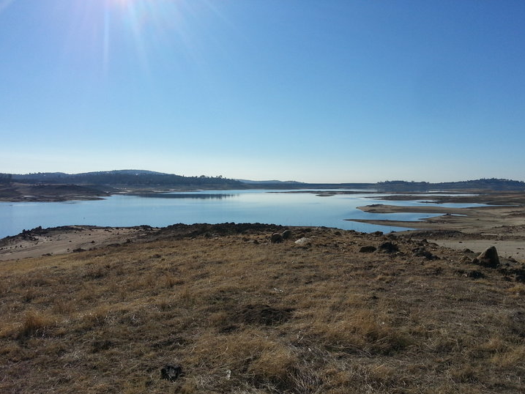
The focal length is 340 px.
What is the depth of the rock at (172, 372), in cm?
450.0
